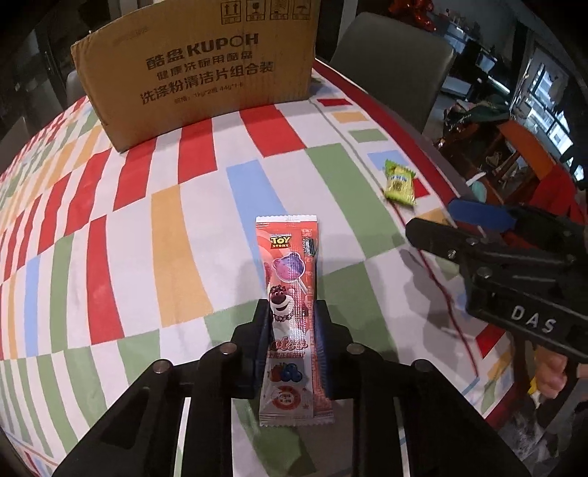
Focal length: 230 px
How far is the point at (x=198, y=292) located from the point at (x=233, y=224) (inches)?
2.1 inches
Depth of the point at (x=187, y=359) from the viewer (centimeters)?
11.2 centimeters
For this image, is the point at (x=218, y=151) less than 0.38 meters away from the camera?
yep
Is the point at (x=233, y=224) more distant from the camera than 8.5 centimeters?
yep
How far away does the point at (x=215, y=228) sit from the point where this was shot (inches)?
5.9 inches
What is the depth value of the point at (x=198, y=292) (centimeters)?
13.0 centimeters
